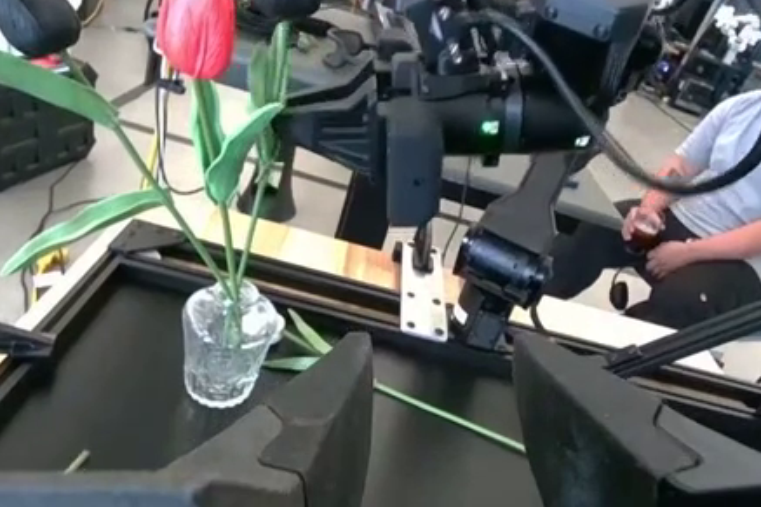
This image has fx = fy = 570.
To decrease the gap between the dark tulip at (35, 18) and the red tulip at (199, 6) by moving only the dark tulip at (35, 18), do I sweep it right or left in the image?
[A] left [B] right
Answer: [B] right
A gripper sweeps horizontally across the image from the right edge to the left edge. Which does it pass first, the red tulip at (199, 6) or the dark tulip at (35, 18)?
[A] the red tulip [B] the dark tulip
Answer: [A] the red tulip
